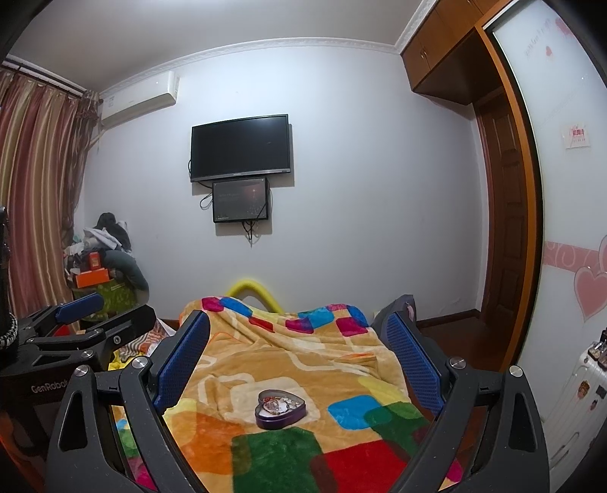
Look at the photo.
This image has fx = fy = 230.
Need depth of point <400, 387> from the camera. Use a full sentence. In this image, the depth of point <400, 387> is roughly 0.563 m.
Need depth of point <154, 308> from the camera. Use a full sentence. In this image, the depth of point <154, 308> is roughly 1.712 m.
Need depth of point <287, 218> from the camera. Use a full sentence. In this image, the depth of point <287, 218> is roughly 1.619 m.
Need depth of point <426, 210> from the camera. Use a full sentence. In this image, the depth of point <426, 210> is roughly 1.607 m.
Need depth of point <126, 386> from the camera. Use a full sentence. In this image, the depth of point <126, 386> is roughly 0.065 m.
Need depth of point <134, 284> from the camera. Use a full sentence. In this image, the depth of point <134, 284> is roughly 1.575 m.
